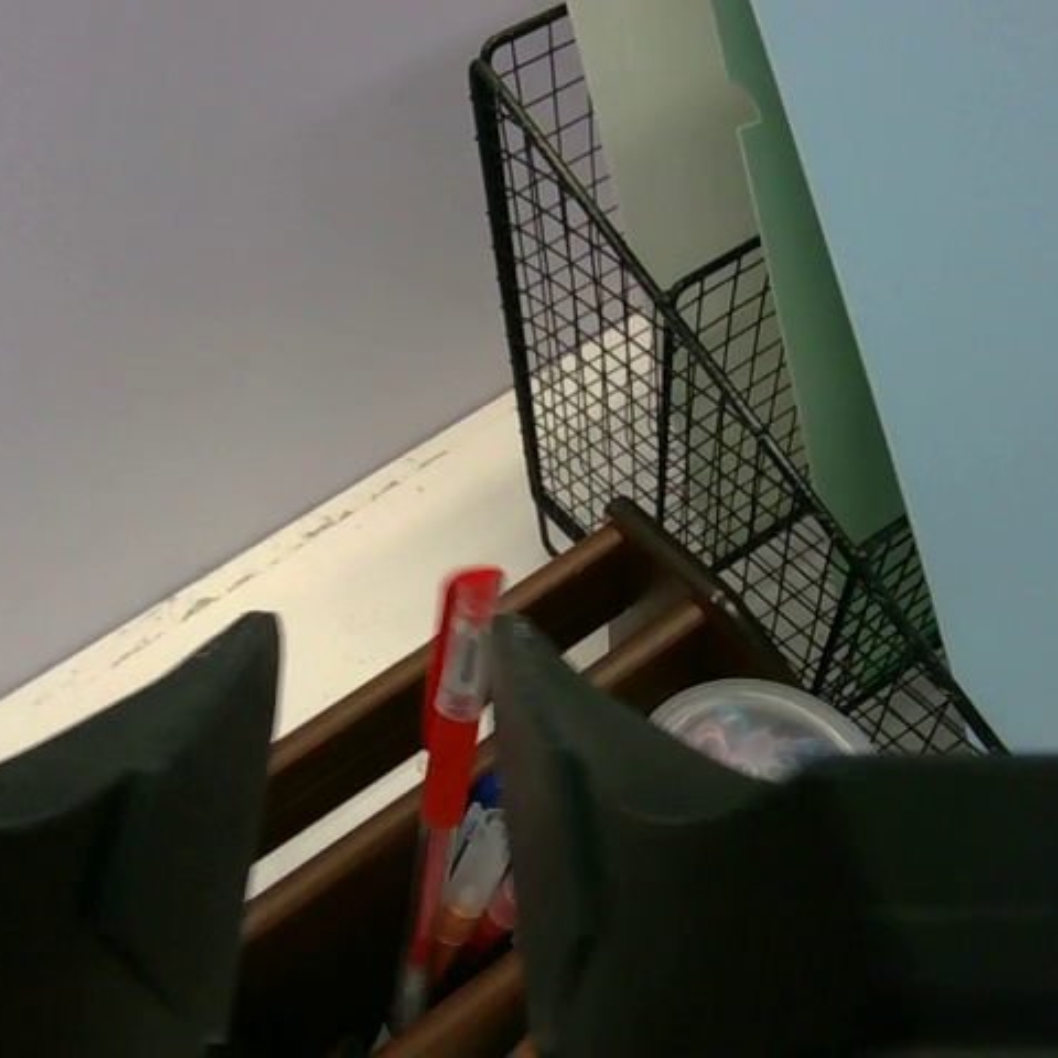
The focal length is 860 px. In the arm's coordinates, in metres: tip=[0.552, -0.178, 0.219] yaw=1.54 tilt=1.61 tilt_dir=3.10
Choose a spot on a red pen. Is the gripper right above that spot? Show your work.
Red pen: at (448, 750)
Going straight down, the gripper lands at: (435, 766)
Gap right in the picture ≈ 0.004 m
Gap up in the picture ≈ -0.001 m
Picture right, in the arm's axes = (cos(yaw), sin(yaw)) = (cos(1.54), sin(1.54)) = (0.031, 1.000)
Picture up, in the arm's axes = (-sin(yaw), cos(yaw)) = (-1.000, 0.031)
Move = gap right * picture right + gap up * picture up = 0.004 * (0.031, 1.000) + (-0.001) * (-1.000, 0.031) = (0.001, 0.004) m
New position = tip + move = (0.552, -0.178) + (0.001, 0.004) = (0.553, -0.174) m
Distance to move = sqrt(0.001^2 + 0.004^2) = 0.004 m
Lined up (within 0.02 m)? 0.004 < 0.02, so yes
